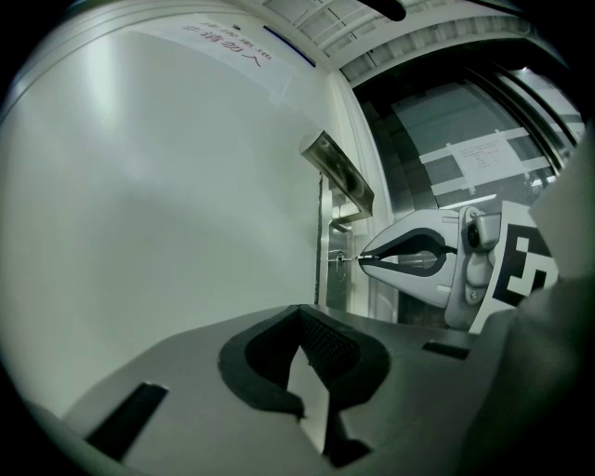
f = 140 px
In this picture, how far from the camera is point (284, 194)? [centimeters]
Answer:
Approximately 15.0 cm
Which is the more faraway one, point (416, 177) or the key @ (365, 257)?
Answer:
Point (416, 177)
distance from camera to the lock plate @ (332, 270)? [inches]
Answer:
Approximately 6.6 in
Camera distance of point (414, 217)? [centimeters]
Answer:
Approximately 12.7 cm
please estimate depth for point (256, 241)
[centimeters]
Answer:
Approximately 11.8 cm
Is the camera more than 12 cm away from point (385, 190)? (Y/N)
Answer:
Y
